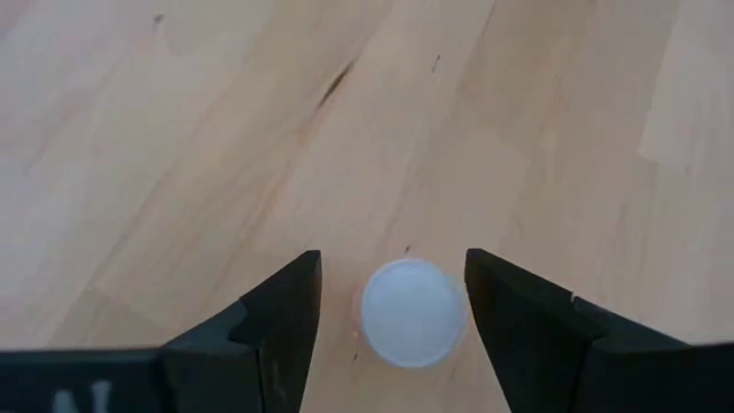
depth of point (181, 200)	154 mm
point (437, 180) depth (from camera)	166 mm
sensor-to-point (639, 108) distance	186 mm
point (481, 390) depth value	146 mm
